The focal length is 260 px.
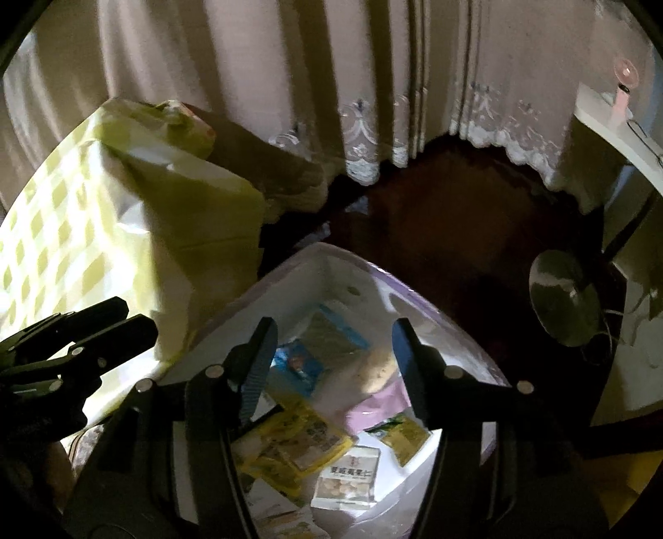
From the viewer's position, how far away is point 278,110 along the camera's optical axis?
584mm

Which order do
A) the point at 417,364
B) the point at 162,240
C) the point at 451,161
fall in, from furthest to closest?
the point at 451,161
the point at 162,240
the point at 417,364

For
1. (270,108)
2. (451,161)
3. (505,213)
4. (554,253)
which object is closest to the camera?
(270,108)

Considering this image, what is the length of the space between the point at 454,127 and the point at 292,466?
60.31 inches

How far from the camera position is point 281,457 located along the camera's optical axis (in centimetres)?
21.3

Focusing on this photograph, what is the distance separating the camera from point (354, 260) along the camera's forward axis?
23.5 centimetres

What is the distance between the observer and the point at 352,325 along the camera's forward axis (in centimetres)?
29.8

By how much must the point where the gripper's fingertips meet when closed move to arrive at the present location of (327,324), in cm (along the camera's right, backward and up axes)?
(-1.0, -16.9, -4.3)

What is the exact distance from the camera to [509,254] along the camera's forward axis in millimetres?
892

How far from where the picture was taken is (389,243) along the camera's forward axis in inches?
39.12

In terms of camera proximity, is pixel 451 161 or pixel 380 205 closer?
pixel 380 205

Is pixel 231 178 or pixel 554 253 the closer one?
pixel 231 178

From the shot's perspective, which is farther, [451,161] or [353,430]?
[451,161]

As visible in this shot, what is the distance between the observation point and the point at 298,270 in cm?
24.3

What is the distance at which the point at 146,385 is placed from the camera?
63 millimetres

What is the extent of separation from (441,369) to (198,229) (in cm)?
37.6

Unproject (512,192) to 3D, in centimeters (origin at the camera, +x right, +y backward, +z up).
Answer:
(93.5, -108.0, 34.9)

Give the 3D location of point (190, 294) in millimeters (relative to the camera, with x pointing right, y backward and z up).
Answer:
(-150, -231, -38)

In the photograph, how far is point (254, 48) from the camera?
43.0 centimetres

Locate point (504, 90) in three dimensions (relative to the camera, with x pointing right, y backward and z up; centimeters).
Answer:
(79.4, -80.4, 79.1)

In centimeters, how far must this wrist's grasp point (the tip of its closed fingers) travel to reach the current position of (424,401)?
7.0

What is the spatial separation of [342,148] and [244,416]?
3.051 ft

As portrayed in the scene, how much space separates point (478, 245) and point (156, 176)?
106.9 cm

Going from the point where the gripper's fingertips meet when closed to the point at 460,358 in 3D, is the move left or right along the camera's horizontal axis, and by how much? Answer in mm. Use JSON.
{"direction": "right", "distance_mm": 109}

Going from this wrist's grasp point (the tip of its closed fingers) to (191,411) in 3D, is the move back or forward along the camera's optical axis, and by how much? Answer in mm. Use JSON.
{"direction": "back", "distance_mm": 72}

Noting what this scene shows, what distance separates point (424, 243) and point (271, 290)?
0.853 meters

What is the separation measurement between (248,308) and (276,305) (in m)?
0.036
